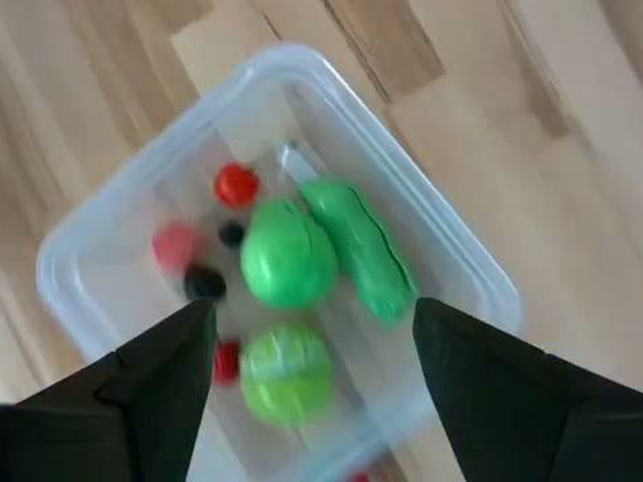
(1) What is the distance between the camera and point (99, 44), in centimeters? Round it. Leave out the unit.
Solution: 24
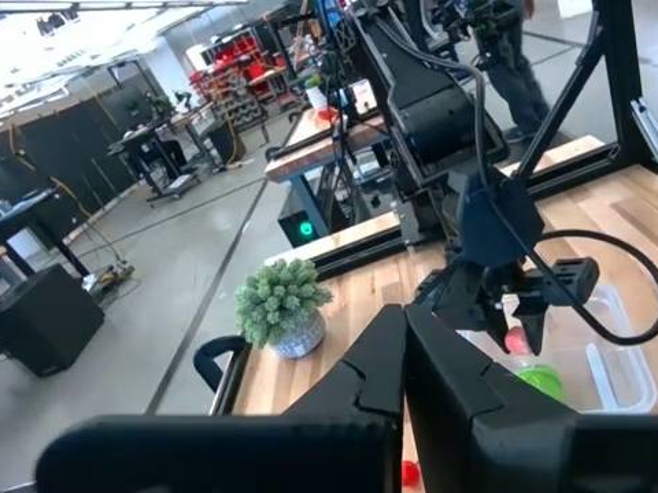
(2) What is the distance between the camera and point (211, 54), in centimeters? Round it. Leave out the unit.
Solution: 517
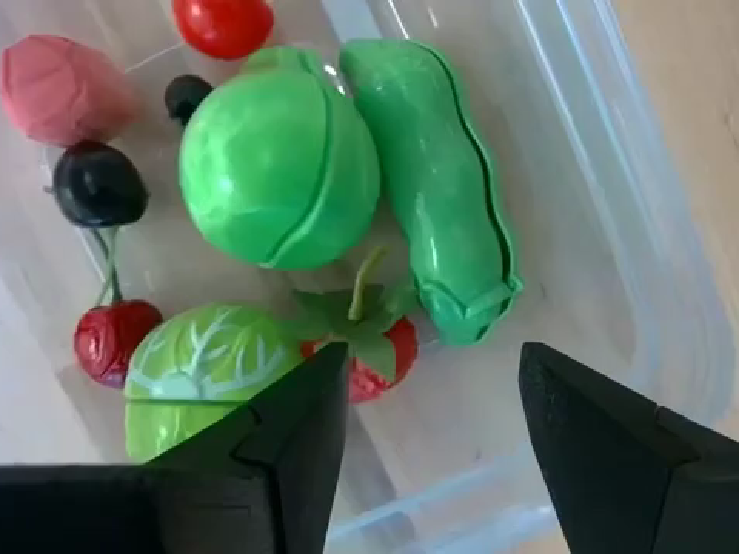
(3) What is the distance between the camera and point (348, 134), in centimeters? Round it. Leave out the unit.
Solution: 11
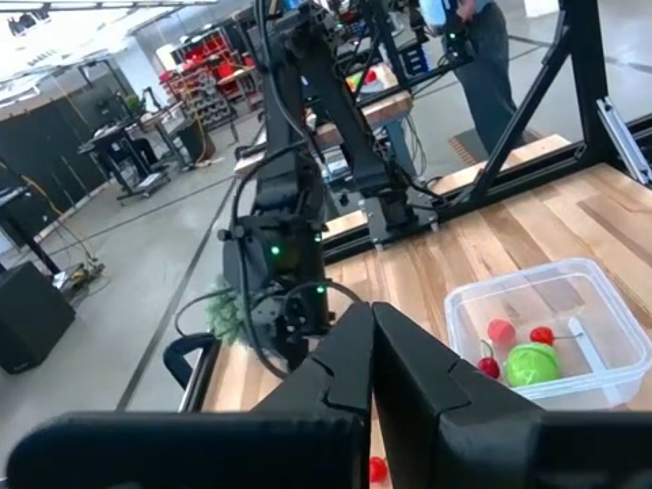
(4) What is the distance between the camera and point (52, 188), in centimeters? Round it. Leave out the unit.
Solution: 425
